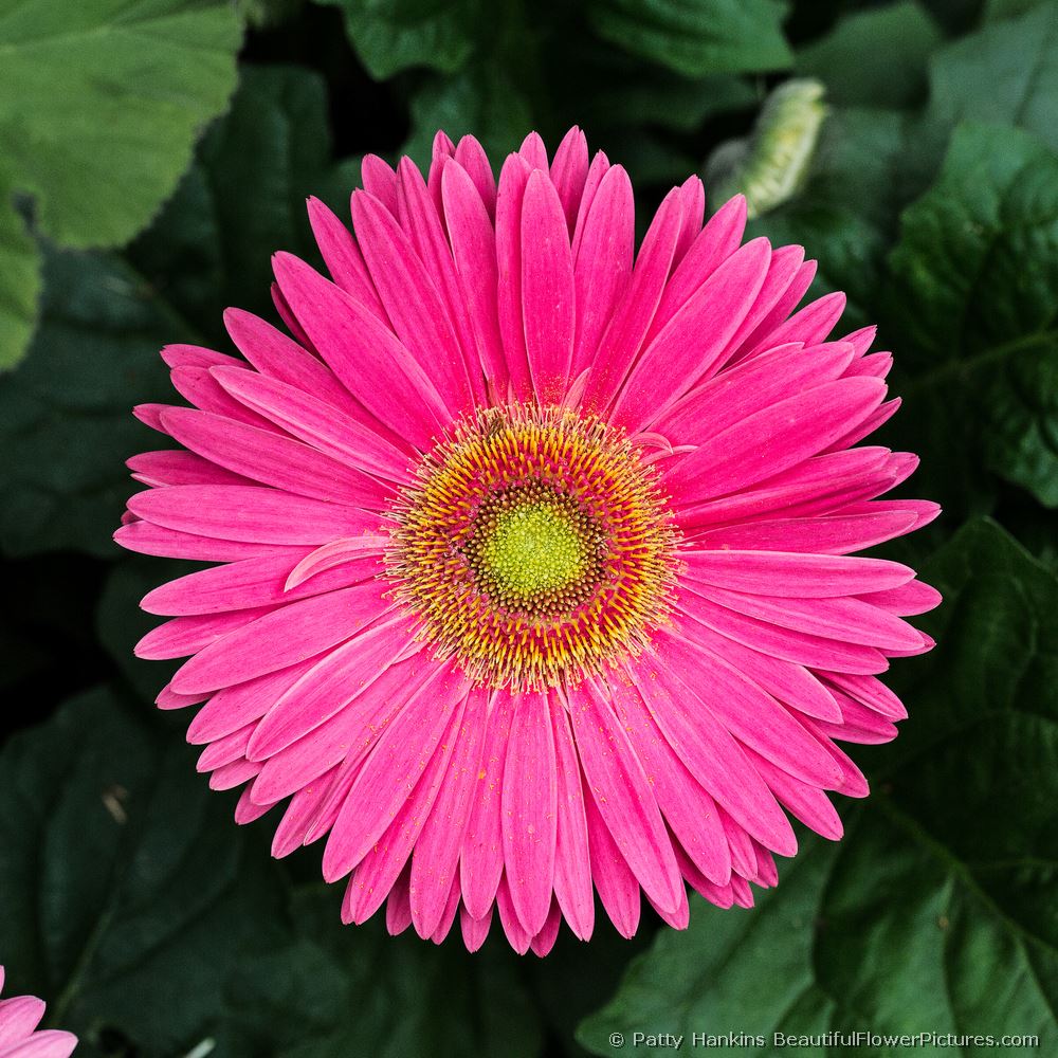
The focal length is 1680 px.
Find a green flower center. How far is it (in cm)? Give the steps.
Location: (534, 550)
Opposite edges: (477, 511), (593, 589)
Apparent span = sqrt((593 - 477)^2 + (589 - 511)^2) = 140 px
Actual span ≈ 1.8 cm
Distance from the camera = focal length * actual span / apparent span = 1680 * 1.8 / 140 = 21.6 cm
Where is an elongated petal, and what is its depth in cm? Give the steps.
Location: (530, 810)
Opposite edges: (530, 694), (530, 931)
Apparent span = 931 - 694 = 237 px
Actual span ≈ 2.9 cm
Distance from the camera = focal length * actual span / apparent span = 1680 * 2.9 / 237 = 20.6 cm
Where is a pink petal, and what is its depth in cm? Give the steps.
Location: (447, 821)
Opposite edges: (419, 933), (482, 690)
Apparent span = sqrt((482 - 419)^2 + (933 - 690)^2) = 251 px
Actual span ≈ 3.0 cm
Distance from the camera = focal length * actual span / apparent span = 1680 * 3.0 / 251 = 20.1 cm
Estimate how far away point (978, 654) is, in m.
0.214
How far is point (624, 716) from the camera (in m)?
0.213
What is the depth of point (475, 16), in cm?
23.0
